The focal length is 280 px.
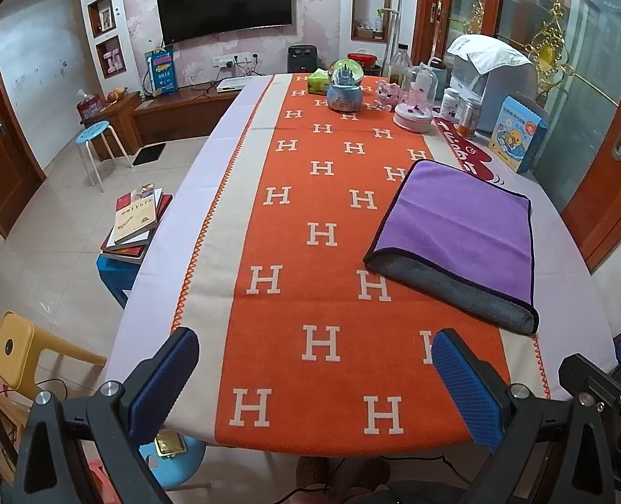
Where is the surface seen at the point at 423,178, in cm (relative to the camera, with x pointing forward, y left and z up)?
(52.2, -23.1, 15.1)

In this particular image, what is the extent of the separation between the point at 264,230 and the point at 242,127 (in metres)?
0.386

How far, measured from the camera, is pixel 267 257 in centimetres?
41.0

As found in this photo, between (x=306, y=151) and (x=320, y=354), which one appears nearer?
(x=320, y=354)

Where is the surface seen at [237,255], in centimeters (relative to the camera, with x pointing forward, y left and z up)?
(41.2, 11.0, -0.6)

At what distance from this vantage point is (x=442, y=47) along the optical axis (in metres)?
1.131

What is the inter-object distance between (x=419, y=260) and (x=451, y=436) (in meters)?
0.242

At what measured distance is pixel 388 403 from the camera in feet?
0.914

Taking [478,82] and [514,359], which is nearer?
[514,359]

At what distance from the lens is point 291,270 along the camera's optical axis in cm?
39.5

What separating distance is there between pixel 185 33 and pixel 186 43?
12.4 cm

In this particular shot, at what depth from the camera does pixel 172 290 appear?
373 mm

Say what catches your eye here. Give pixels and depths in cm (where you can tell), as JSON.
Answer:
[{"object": "blue stool", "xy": [97, 130], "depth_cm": 149.1}, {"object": "snow globe", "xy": [344, 90], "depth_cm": 66.5}, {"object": "blue box", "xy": [518, 140], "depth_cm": 52.6}, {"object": "orange H-patterned runner", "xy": [323, 235], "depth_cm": 43.5}, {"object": "purple towel", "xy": [464, 225], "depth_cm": 44.1}, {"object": "yellow stool", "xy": [20, 352]}]

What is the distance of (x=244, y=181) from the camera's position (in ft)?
1.713

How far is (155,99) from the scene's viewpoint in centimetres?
195.6

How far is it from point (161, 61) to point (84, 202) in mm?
1387

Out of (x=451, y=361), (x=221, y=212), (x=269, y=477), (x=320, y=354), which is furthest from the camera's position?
(x=269, y=477)

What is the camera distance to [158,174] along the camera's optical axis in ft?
5.991
